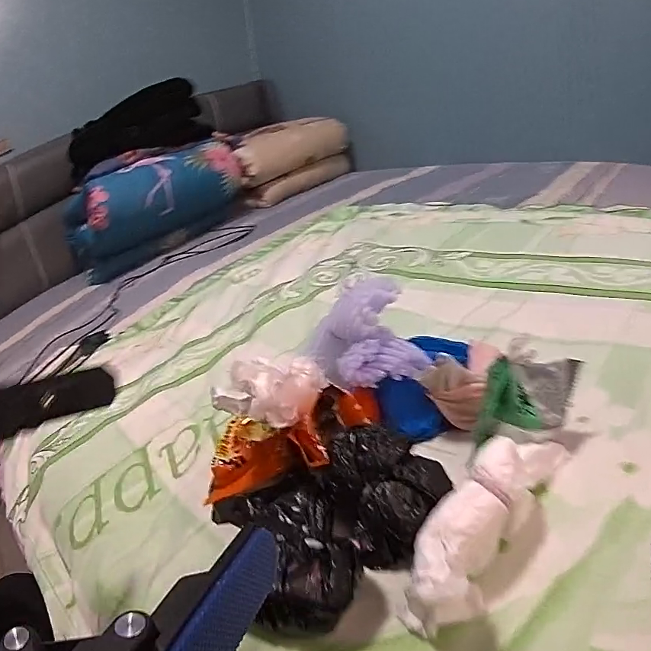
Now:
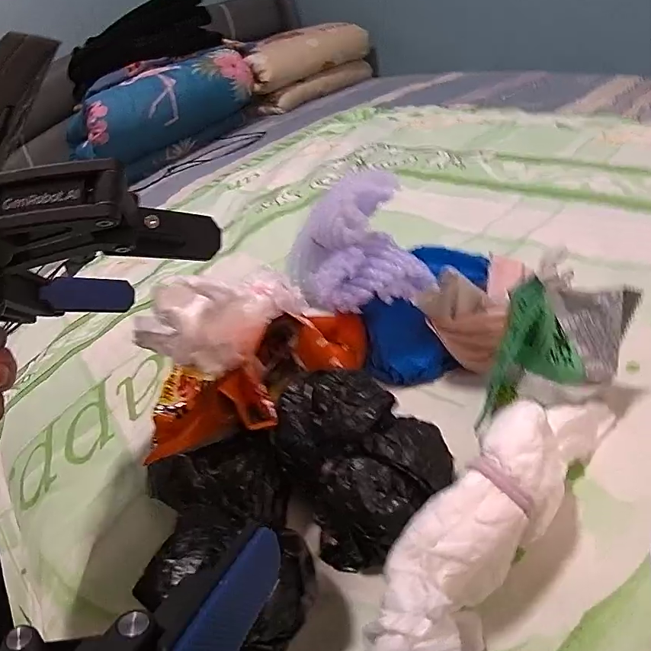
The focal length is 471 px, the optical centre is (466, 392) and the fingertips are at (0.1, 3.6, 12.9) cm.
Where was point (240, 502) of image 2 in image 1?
[298, 521]
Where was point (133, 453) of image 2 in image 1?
[183, 501]
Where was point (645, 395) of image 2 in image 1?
[591, 437]
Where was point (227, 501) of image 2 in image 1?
[287, 521]
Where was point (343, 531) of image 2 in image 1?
[378, 537]
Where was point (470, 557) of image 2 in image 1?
[471, 531]
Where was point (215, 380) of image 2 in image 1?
[273, 435]
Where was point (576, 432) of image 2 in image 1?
[539, 461]
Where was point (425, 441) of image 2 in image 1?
[433, 471]
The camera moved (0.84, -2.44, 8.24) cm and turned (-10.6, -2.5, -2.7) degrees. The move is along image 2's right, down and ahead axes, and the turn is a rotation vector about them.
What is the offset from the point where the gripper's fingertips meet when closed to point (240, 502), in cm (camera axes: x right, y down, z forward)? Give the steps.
Match in image 1: (298, 521)
Lens distortion: too large to triangulate
Estimated depth: about 17.3 cm
Right of the camera: about -9.2 cm
Down from the camera: about 4.5 cm
From the fingertips = (right, down, depth) - fingertips = (-9.2, 4.5, 17.3) - (0.1, 3.6, 12.9) = (-9.3, 0.9, 4.4) cm
Between the fingers? no
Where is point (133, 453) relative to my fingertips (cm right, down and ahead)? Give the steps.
Match in image 1: (183, 501)
Lens distortion: too large to triangulate
Estimated depth: about 24.8 cm
Right of the camera: about -21.6 cm
Down from the camera: about 4.0 cm
From the fingertips = (right, down, depth) - fingertips = (-21.6, 4.0, 24.8) - (0.1, 3.6, 12.9) = (-21.7, 0.4, 11.9) cm
Between the fingers? no
